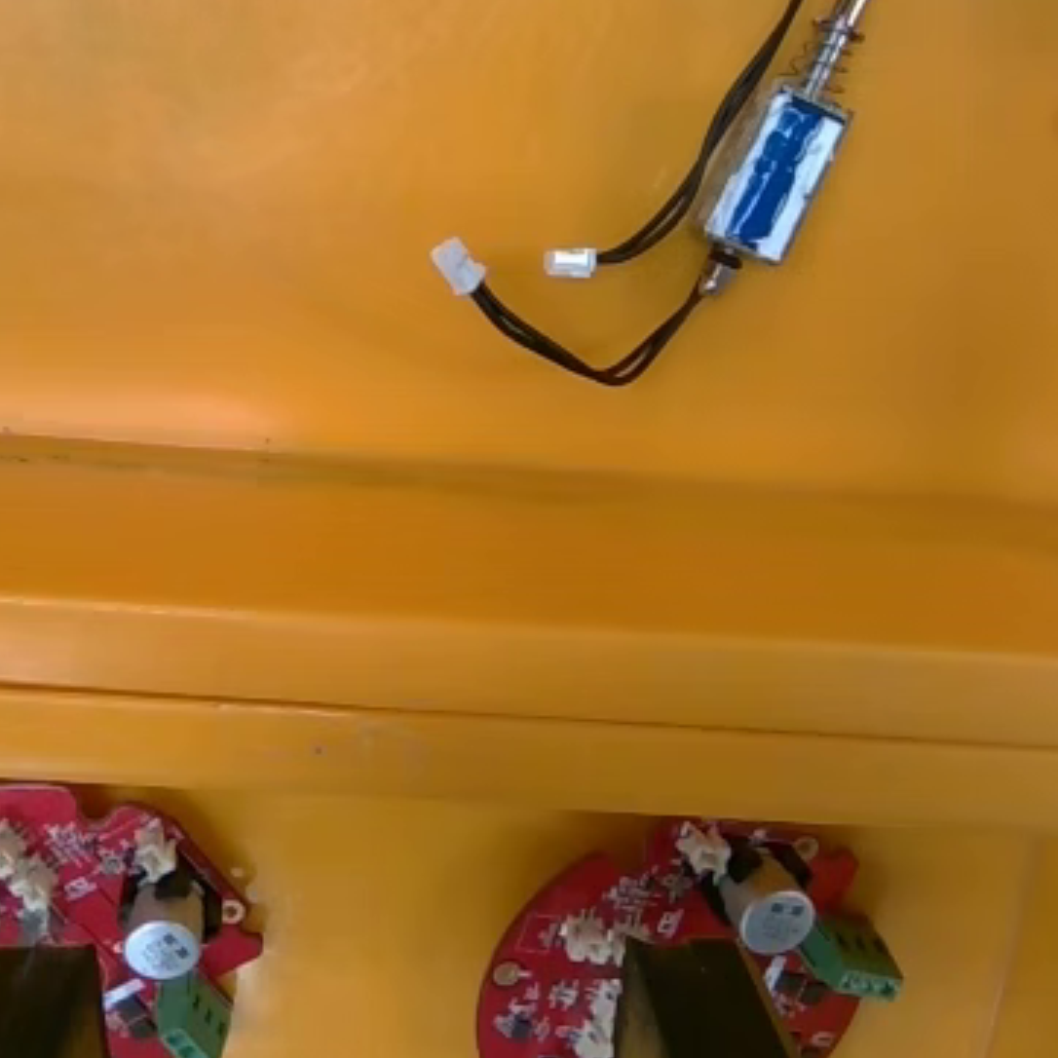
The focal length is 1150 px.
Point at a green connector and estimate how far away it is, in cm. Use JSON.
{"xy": [191, 1021], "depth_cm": 25.0}
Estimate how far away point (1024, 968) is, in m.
0.26
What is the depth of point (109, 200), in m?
0.22
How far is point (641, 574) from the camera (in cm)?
19.3
